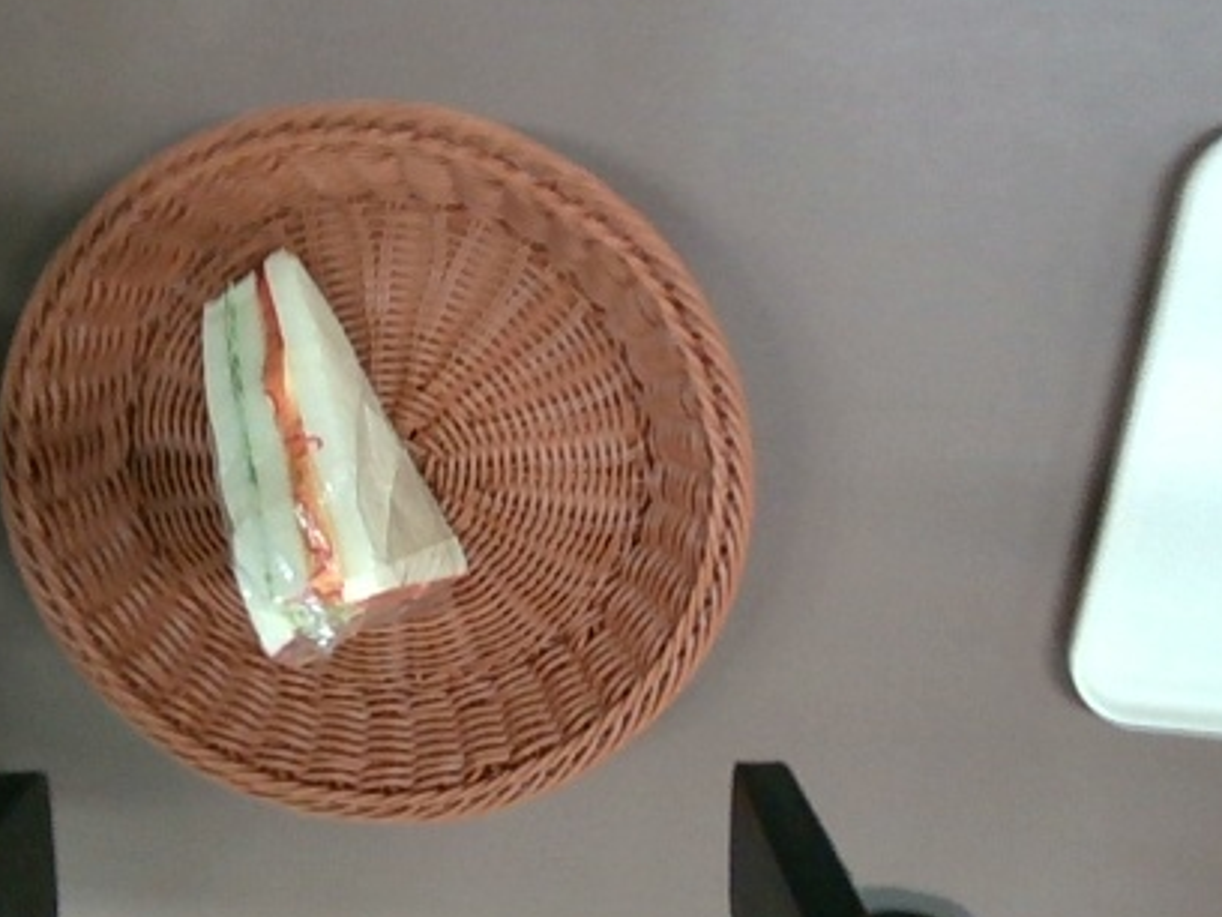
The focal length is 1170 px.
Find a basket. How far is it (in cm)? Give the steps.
Location: (567, 597)
Edge pixels: (374, 106), (374, 819)
Span in pixels = 819 - 106 = 713 px
Actual span ~ 28.5 cm
Distance from the camera = focal length * actual span / span in pixels = 1170 * 28.5 / 713 = 46.8 cm
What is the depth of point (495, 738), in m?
0.487
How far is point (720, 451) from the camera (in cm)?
44.7
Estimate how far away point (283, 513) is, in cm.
41.6
